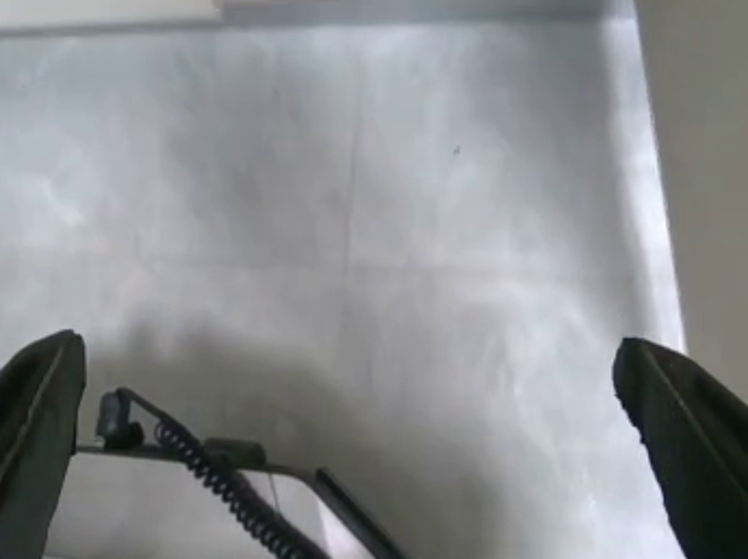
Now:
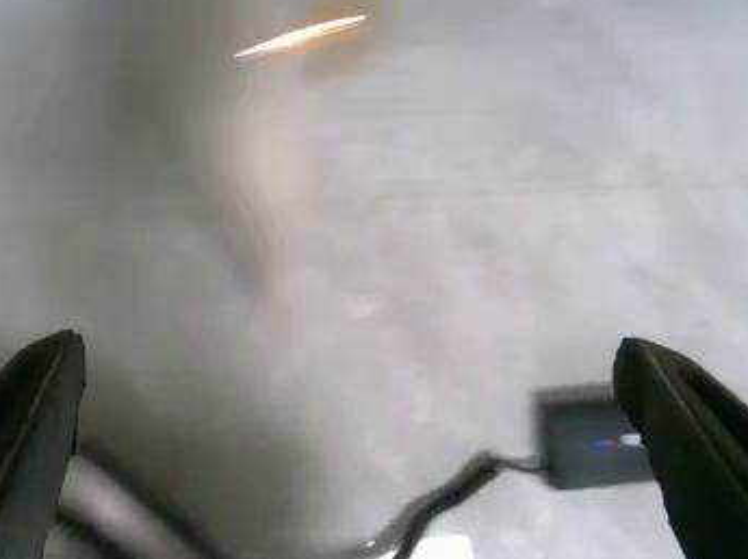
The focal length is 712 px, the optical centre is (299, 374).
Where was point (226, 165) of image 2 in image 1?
[619, 232]
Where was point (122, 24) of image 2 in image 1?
[516, 72]
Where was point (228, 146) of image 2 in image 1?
[624, 211]
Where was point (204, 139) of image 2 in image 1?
[597, 201]
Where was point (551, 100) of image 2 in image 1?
out of view
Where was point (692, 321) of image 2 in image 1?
out of view
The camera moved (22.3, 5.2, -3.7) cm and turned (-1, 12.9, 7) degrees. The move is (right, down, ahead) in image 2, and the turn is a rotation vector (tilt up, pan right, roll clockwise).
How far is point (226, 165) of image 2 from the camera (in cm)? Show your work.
Match in image 1: (619, 232)
Lens distortion: small
Without the rotation = (619, 232) rotated by (1, -12.9, -7) degrees = (424, 203)
Disparity in x = 424 - 226 = 198 px
Pixels from centre = 424 - 299 = 125 px
Depth = (focal length * move right - pixels from centre * move ahead) / disparity = (712 * 22.3 - 125 * (-3.7)) / 198 = (15877.6 - (-462.5)) / 198 = 16340.1 / 198 = 82.5 cm
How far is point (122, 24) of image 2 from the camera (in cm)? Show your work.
Match in image 1: (516, 72)
Lens distortion: small
Without the rotation = (516, 72) rotated by (1, -12.9, -7) degrees = (313, 54)
Disparity in x = 313 - 122 = 191 px
Pixels from centre = 313 - 299 = 14 px
Depth = (focal length * move right - pixels from centre * move ahead) / disparity = (712 * 22.3 - 14 * (-3.7)) / 191 = (15877.6 - (-51.8)) / 191 = 15929.4 / 191 = 83.4 cm
